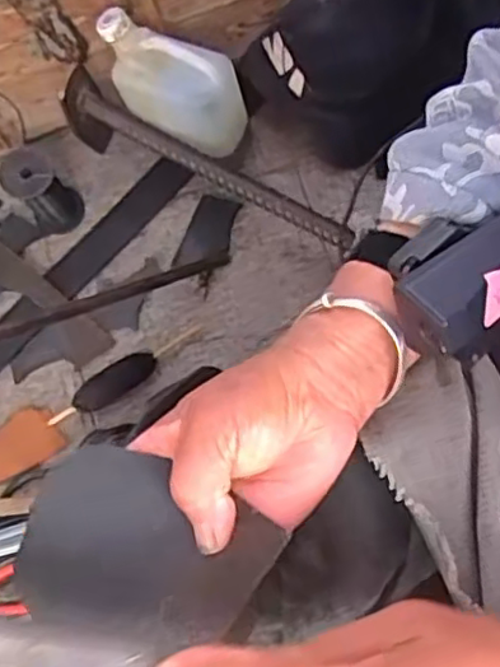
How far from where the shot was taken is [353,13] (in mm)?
792

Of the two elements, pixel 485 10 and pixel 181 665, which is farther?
pixel 485 10

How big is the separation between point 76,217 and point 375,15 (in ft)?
1.24

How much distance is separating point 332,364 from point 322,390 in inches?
0.50

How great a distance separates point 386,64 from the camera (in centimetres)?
77.9

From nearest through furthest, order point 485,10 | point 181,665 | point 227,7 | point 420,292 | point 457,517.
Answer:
point 181,665 < point 420,292 < point 457,517 < point 485,10 < point 227,7

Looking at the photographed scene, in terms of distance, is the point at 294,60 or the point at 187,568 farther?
the point at 294,60

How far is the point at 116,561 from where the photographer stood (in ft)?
1.05

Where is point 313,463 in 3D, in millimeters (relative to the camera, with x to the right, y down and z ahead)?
(28, 57, 323)

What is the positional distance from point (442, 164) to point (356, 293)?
0.07 meters

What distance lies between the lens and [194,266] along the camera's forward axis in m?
0.82

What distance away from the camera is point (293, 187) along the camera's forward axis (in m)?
0.85

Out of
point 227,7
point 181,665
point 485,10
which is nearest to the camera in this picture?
point 181,665

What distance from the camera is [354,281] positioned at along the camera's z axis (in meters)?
0.34

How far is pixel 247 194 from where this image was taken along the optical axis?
0.78 metres

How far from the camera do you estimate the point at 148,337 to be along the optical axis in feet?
2.72

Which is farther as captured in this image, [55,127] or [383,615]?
[55,127]

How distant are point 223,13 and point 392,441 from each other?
23.10 inches

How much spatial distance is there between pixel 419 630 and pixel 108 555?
0.14 m

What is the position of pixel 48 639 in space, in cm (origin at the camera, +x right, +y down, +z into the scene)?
(-7.4, 11.3, 27.9)

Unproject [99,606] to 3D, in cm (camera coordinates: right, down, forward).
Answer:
(-6.2, 11.4, 31.6)

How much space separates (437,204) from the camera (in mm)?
330

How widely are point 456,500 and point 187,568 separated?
123 mm
